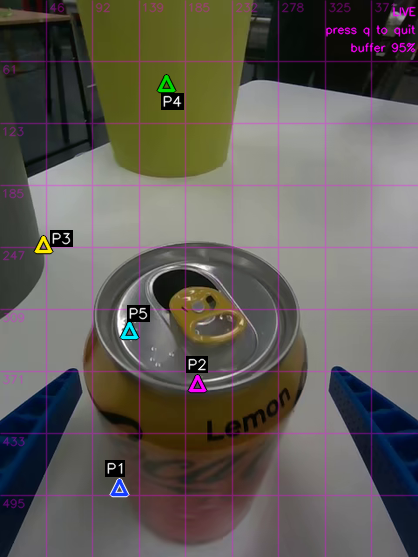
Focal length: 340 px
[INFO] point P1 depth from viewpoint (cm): 16.7
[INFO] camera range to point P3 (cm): 31.4
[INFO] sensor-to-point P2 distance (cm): 7.7
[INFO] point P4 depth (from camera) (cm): 34.9
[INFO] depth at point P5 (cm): 8.7
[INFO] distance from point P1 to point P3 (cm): 22.7
